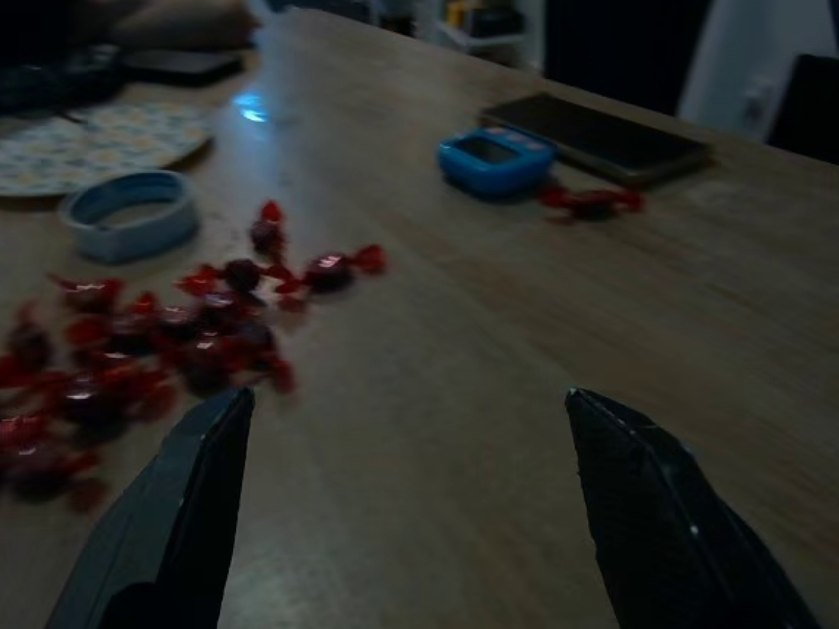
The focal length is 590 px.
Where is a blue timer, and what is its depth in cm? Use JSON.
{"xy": [495, 162], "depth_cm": 35.7}
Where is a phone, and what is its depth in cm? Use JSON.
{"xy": [628, 153], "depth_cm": 37.6}
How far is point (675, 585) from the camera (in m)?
0.071
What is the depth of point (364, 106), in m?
0.513
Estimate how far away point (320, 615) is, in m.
0.167
